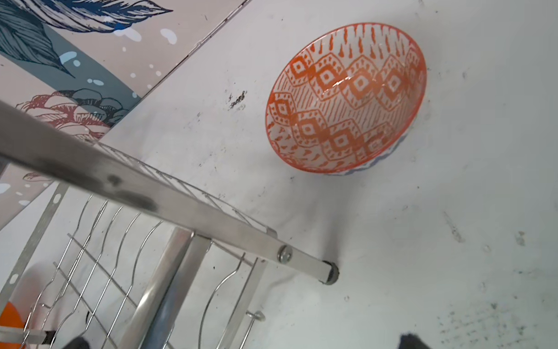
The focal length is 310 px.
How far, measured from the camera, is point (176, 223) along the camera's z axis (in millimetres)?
117

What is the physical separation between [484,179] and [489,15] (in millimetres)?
127

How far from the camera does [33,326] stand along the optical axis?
1.346 ft

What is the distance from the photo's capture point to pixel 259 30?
39.7 cm

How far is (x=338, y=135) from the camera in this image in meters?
0.273

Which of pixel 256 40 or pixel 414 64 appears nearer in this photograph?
pixel 414 64

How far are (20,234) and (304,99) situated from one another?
1.987 feet

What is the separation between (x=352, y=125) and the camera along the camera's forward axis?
27.1 centimetres

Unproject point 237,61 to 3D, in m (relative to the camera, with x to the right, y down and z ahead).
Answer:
(-0.056, -0.137, 0.396)

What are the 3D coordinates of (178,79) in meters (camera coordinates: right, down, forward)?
(-0.153, -0.136, 0.454)

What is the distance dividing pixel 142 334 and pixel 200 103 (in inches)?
12.76

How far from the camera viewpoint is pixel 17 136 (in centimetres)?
7.3

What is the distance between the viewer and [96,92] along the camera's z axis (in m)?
0.498

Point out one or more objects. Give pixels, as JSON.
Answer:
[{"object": "dish rack", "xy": [111, 180]}]

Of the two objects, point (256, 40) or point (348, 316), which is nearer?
point (348, 316)

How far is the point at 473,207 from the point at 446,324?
72mm

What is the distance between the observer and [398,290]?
21.9cm

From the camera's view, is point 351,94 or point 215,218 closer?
point 215,218
